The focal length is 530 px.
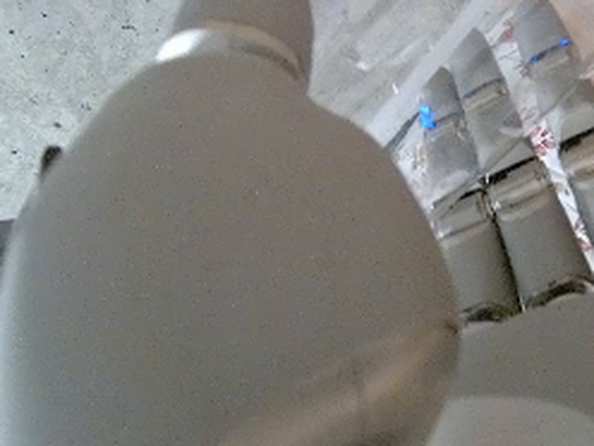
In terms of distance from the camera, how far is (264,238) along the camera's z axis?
5.4cm

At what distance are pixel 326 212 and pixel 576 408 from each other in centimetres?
3.3

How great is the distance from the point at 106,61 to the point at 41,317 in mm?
874

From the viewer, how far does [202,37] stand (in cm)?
8.8

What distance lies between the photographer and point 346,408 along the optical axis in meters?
0.048

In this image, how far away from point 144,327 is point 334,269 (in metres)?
0.016

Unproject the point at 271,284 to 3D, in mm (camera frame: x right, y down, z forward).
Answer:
(-2, 5, 52)

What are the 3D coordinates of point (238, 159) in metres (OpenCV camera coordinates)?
(-0.005, -0.006, 0.057)

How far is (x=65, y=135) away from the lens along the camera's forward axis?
92.8cm

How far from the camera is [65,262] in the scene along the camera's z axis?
0.055 meters

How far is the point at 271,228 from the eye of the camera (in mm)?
54

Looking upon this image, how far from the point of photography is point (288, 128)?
0.060 meters

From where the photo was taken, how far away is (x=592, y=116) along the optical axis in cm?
11.2

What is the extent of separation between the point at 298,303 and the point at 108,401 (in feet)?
0.051

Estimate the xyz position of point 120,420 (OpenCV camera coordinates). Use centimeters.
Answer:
(-1.2, 1.4, 4.9)

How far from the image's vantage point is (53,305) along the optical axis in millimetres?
53

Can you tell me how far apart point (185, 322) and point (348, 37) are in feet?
0.290

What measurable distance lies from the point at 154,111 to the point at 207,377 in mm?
27
